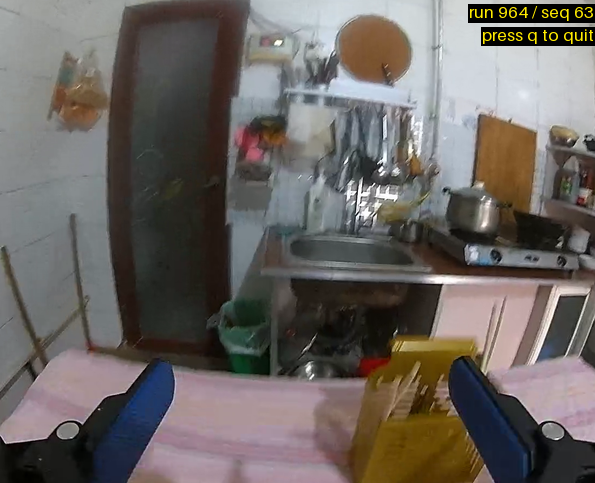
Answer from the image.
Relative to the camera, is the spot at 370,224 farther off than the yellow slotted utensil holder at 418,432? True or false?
true
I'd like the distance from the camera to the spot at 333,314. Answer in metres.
1.48 m
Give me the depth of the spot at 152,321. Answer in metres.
1.71 m
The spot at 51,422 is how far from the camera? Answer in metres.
0.31 m
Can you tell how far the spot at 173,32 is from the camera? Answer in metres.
1.33 m
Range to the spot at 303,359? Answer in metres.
1.35 m
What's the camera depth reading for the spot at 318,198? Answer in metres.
1.49 m
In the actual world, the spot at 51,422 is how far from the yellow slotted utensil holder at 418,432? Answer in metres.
0.46 m
